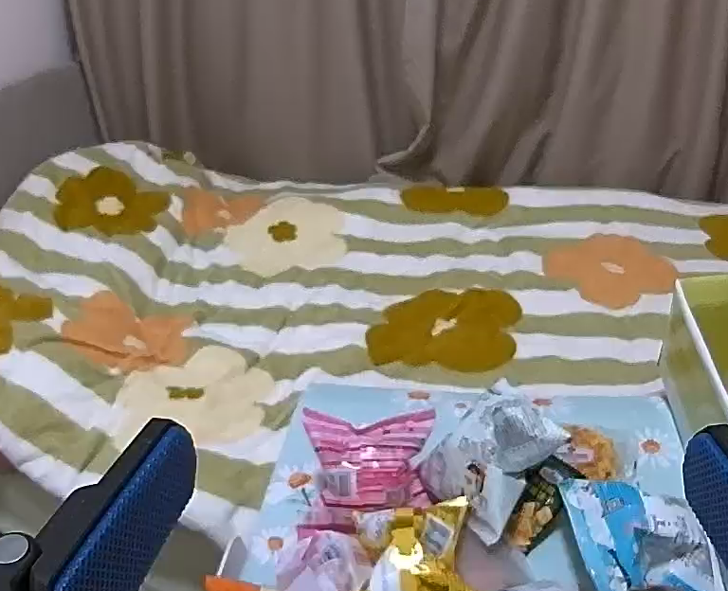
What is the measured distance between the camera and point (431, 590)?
0.343 metres

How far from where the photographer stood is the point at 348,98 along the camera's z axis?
1592 millimetres

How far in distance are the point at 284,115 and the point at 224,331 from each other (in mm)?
856

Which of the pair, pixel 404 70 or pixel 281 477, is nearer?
pixel 281 477

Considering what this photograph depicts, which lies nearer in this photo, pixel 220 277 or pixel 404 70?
pixel 220 277

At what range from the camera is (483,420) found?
1.445 ft

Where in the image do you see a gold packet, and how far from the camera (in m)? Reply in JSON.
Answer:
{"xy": [419, 563], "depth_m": 0.354}

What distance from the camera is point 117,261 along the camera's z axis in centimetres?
115.9

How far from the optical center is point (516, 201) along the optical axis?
1.397 meters

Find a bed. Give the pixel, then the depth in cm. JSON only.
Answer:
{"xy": [253, 288], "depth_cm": 117.3}

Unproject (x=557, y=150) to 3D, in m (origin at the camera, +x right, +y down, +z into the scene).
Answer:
(0.538, -0.408, 1.535)

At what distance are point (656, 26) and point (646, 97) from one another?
0.201 m

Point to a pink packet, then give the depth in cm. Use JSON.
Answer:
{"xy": [362, 463], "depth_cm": 45.5}

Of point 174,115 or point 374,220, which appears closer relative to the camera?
point 374,220

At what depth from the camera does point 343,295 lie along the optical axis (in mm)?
1128

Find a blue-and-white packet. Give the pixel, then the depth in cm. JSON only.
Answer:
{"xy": [632, 534], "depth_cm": 36.1}

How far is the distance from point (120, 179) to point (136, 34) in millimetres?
497

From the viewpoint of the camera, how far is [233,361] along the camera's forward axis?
955 mm

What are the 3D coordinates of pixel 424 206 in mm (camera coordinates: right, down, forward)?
(146, -217, 1411)

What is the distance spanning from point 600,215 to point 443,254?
41.8 cm

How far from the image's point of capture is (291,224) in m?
1.337
